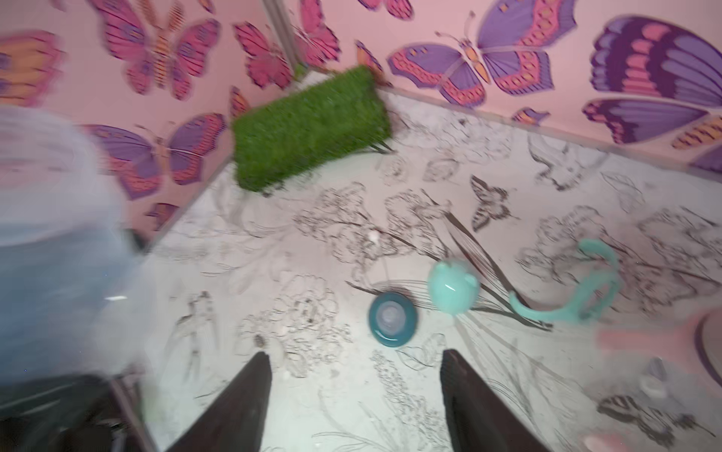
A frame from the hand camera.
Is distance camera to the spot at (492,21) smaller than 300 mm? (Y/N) N
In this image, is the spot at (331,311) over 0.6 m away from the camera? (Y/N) N
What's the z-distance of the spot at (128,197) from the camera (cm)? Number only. 53.8
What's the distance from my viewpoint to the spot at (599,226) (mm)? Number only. 350
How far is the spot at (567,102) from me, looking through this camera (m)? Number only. 0.408
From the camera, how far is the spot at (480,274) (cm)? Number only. 36.0
